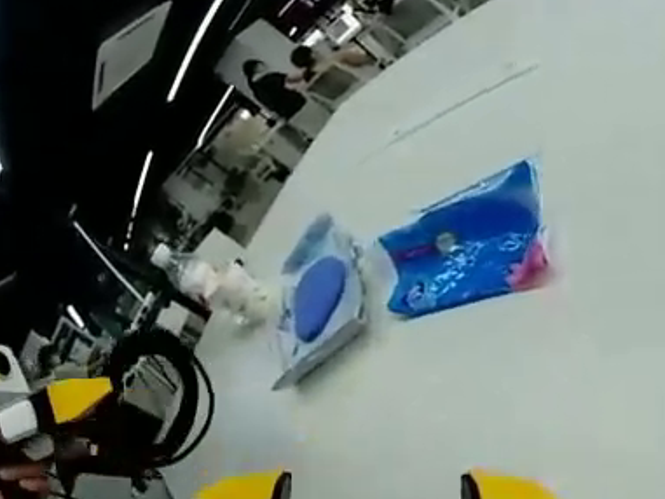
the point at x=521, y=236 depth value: 207 mm.
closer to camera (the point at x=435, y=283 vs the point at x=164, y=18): The point at x=435, y=283.
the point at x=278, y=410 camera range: 316 mm.
